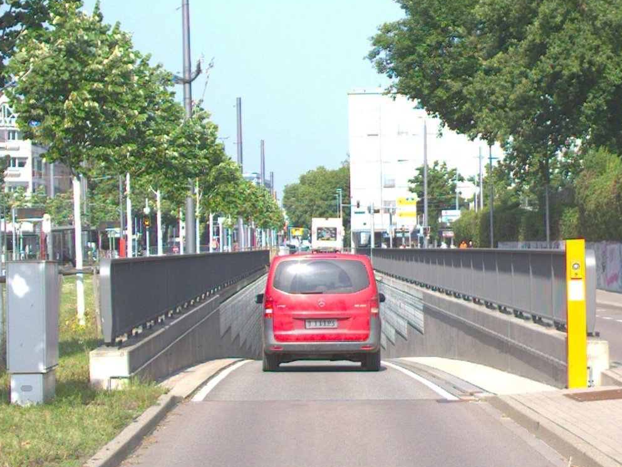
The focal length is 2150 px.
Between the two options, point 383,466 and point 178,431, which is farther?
point 178,431

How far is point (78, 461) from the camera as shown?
586 inches

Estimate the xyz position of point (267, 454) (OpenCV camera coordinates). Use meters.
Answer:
(-0.34, 1.73, 16.95)

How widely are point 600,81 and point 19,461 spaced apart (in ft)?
217

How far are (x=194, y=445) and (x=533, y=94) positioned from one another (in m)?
62.3

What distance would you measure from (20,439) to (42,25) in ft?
32.5

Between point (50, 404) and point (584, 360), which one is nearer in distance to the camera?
point (50, 404)

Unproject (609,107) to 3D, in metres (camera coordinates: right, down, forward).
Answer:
(10.79, -4.52, 77.47)

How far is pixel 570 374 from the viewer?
995 inches

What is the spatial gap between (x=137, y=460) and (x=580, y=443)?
3562mm

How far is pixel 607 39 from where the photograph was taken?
77.1m

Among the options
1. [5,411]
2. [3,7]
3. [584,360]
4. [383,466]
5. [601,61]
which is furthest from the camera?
[601,61]

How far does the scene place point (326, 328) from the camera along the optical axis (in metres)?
33.0

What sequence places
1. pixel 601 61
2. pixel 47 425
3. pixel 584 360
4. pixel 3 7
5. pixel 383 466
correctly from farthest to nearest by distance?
pixel 601 61
pixel 3 7
pixel 584 360
pixel 47 425
pixel 383 466

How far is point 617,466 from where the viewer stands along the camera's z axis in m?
14.7

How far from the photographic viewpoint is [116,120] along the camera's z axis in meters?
34.8

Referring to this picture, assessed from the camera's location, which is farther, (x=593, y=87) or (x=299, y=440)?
(x=593, y=87)

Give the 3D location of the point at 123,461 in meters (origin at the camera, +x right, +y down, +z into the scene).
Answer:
(-1.31, 1.58, 15.08)

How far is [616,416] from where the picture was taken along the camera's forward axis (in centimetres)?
1904

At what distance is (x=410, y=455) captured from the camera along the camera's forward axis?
665 inches

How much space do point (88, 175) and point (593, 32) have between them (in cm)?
4508

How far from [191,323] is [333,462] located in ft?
58.0

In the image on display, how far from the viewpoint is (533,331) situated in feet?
97.9
